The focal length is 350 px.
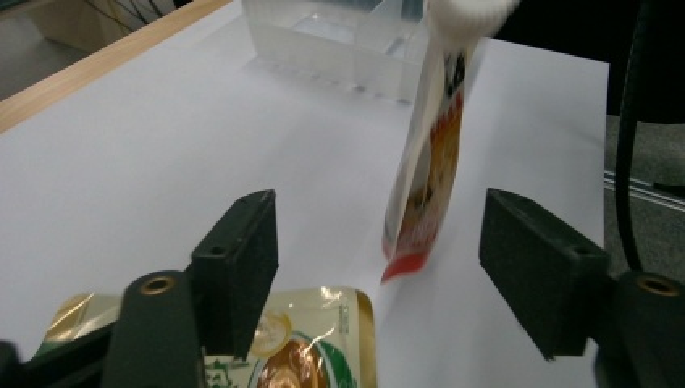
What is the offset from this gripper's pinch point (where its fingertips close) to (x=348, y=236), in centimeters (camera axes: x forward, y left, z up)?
(13.9, 0.6, -2.3)

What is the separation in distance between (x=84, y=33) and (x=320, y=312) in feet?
5.970

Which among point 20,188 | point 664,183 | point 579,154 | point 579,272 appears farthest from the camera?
point 664,183

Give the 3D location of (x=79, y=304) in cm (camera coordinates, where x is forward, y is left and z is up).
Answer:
(20.1, 15.2, -6.4)

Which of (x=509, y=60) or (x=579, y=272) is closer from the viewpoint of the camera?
(x=579, y=272)

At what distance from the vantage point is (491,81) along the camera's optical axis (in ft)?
1.253

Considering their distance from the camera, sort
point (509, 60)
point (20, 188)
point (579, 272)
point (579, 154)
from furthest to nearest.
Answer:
point (509, 60), point (579, 154), point (20, 188), point (579, 272)

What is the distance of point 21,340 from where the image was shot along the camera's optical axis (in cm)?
20.3

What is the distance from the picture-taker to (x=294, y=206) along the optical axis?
0.270 m

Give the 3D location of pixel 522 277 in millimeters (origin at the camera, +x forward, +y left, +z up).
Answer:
(84, -43, -20)

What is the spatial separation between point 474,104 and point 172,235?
0.989 feet

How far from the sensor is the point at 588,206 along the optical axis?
27.4 cm

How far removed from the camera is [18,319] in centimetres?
21.0

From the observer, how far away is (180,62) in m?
0.397

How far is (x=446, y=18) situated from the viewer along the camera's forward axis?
114 mm

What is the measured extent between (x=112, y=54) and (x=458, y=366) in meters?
0.517

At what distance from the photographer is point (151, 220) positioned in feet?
0.847

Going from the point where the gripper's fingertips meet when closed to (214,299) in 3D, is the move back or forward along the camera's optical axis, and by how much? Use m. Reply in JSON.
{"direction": "back", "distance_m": 0.044}

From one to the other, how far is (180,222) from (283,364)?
0.445 ft

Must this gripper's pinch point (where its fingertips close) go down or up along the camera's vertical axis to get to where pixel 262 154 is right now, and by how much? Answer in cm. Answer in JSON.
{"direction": "up", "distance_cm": 4.2}

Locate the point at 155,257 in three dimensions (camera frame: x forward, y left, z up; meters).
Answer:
(0.239, 0.128, -0.043)

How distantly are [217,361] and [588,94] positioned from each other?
42.3 cm

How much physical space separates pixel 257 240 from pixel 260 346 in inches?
5.16

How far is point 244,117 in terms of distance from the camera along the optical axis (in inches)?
13.23

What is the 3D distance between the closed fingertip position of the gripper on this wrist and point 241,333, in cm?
5.4

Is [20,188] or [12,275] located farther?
[20,188]

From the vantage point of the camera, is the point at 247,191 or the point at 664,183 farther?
the point at 664,183
